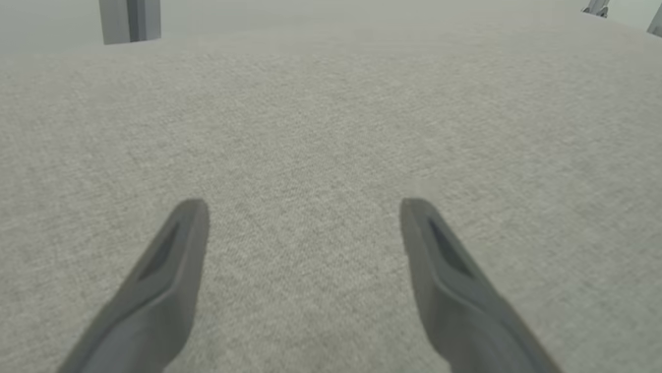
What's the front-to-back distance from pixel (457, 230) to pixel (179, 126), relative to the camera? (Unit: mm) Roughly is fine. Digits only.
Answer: 26
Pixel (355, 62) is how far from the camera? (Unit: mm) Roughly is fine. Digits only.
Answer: 273
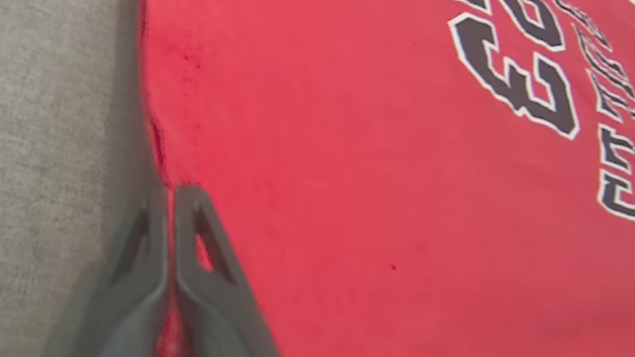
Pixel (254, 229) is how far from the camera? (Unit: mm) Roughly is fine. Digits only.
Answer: 145
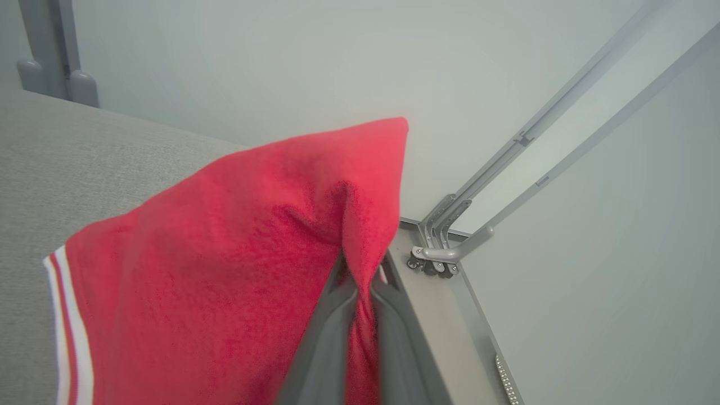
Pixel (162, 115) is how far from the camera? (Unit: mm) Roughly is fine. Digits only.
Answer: 557
